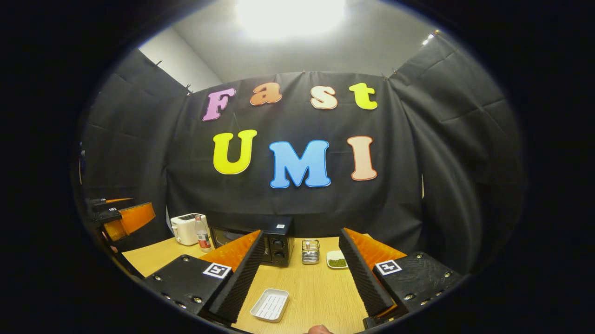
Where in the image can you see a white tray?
[270, 305]

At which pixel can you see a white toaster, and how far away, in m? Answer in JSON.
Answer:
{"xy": [186, 228], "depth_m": 0.568}

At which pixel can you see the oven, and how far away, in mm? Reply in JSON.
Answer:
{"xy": [274, 243], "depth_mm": 473}

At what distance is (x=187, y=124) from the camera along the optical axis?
0.941m

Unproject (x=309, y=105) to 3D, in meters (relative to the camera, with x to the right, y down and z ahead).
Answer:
(0.071, -0.497, 0.916)

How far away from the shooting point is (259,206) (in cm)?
84.7

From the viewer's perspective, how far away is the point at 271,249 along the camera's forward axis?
48.4 cm

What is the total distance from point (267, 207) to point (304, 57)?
1746 millimetres

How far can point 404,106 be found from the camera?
2.637ft

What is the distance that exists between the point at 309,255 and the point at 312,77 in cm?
130.6

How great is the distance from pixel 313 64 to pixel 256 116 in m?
1.005

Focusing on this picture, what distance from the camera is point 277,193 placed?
848 millimetres

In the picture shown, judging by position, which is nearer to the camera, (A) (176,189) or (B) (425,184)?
(B) (425,184)

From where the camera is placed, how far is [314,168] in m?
0.845

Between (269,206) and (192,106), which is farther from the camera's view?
(192,106)

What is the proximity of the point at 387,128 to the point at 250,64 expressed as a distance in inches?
78.45

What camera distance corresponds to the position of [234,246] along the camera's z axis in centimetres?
10.7

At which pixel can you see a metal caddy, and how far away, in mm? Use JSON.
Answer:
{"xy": [310, 251], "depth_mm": 509}

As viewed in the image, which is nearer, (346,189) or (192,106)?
(346,189)

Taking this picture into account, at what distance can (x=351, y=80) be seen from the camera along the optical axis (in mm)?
944

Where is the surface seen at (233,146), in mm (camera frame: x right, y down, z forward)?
(-429, -177, 899)
